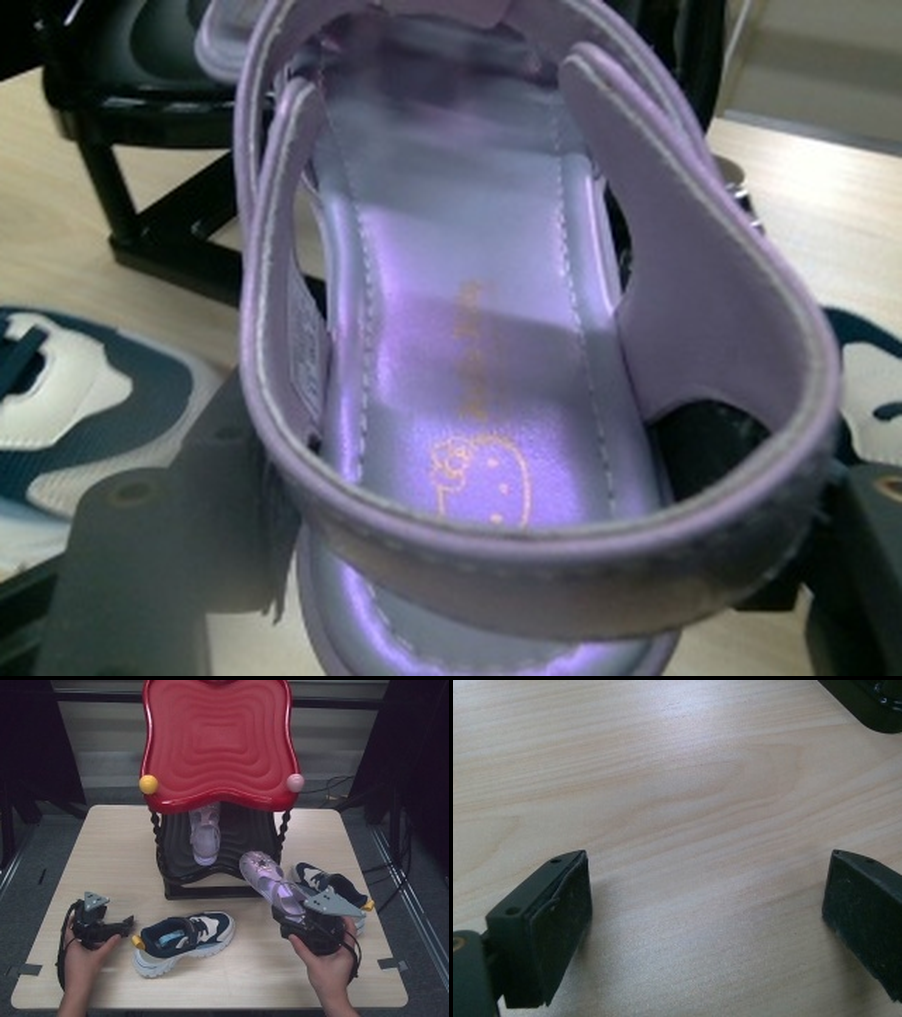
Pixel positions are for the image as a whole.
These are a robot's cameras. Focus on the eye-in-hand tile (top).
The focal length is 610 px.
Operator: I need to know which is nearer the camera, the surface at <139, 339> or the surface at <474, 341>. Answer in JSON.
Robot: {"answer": "surface at <474, 341>"}
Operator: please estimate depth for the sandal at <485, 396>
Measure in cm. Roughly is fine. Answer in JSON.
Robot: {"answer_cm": 9}
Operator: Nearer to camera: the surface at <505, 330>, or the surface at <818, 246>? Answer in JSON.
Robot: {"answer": "surface at <505, 330>"}
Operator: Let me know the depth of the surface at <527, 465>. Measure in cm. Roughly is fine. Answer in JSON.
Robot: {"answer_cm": 9}
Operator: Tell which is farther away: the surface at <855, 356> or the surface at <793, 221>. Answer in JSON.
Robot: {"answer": "surface at <793, 221>"}
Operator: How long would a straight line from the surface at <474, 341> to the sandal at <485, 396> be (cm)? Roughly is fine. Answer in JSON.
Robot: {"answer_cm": 1}
